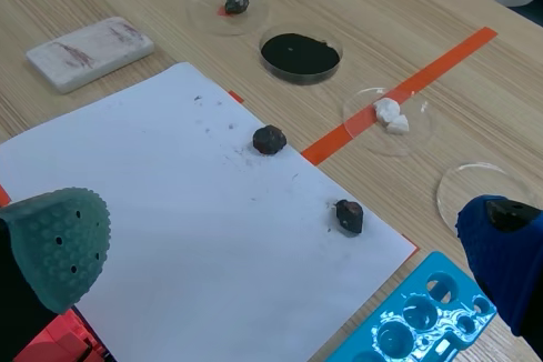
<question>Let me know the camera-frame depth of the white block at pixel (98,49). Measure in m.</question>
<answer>Around 0.419 meters.</answer>
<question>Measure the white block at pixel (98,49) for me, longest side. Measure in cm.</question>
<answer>close to 10.0 centimeters</answer>
